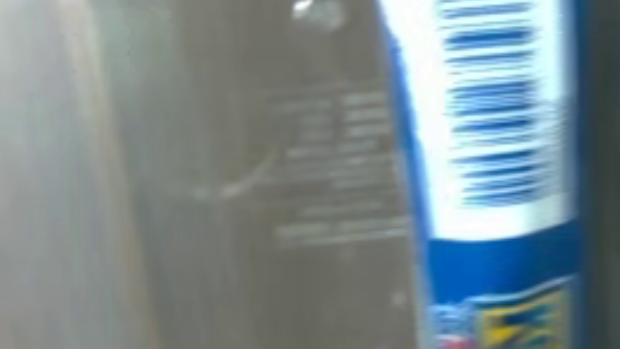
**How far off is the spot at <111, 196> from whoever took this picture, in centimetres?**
21.7cm.

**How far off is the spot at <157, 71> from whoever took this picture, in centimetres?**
20.7cm.

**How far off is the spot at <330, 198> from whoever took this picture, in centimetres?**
21.0cm.

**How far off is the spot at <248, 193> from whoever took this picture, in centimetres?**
21.2cm.

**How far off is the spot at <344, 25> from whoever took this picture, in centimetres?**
19.8cm.

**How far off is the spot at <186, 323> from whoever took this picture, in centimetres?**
22.4cm.

